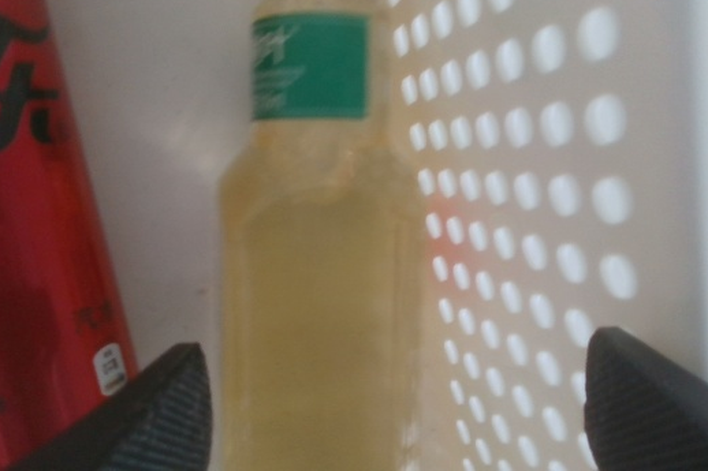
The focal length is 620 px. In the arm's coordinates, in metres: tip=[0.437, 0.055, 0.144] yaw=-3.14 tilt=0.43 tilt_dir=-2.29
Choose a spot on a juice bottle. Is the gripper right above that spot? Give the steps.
Juice bottle: at (315, 254)
Spot straight below the gripper: (360, 347)
Gap right in the picture ≈ -0.010 m
Gap up in the picture ≈ 0.024 m
Picture right, in the arm's axes = (cos(yaw), sin(yaw)) = (cos(-3.14), sin(-3.14)) = (-1.000, -0.002)
Picture up, in the arm's axes = (-sin(yaw), cos(yaw)) = (0.002, -1.000)
Move = gap right × picture right + gap up × picture up = -0.010 × (-1.000, -0.002) + 0.024 × (0.002, -1.000) = (0.010, -0.024) m
Target = tip + move = (0.437, 0.055) + (0.010, -0.024) = (0.447, 0.031) m
Length of the move = √(0.010² + (-0.024)²) = 0.026 m
Lined up (within 0.02 m)? 0.026 ≥ 0.02, so no
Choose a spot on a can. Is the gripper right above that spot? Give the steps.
Can: at (12, 225)
Spot straight below the gripper: (360, 347)
Gap right in the picture ≈ -0.078 m
Gap up in the picture ≈ 0.033 m
Picture right, in the arm's axes = (cos(yaw), sin(yaw)) = (cos(-3.14), sin(-3.14)) = (-1.000, -0.002)
Picture up, in the arm's axes = (-sin(yaw), cos(yaw)) = (0.002, -1.000)
Move = gap right × picture right + gap up × picture up = -0.078 × (-1.000, -0.002) + 0.033 × (0.002, -1.000) = (0.078, -0.033) m
Target = tip + move = (0.437, 0.055) + (0.078, -0.033) = (0.515, 0.022) m
Length of the move = √(0.078² + (-0.033)²) = 0.085 m
Lined up (within 0.02 m)? 0.085 ≥ 0.02, so no
